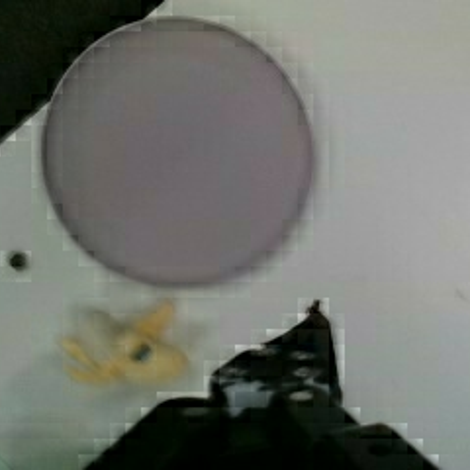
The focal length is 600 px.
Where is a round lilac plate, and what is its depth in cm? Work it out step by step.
Position in the image: (177, 147)
Opposite edges: (42, 150), (312, 150)
Size in the image = 312 - 42 = 270 px
Physical size ≈ 23.4 cm
Distance = focal length × physical size / size in the image = 600 × 23.4 / 270 = 52.0 cm
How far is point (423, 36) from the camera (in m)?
0.540
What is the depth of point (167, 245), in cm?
52.2
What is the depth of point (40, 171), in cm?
53.0
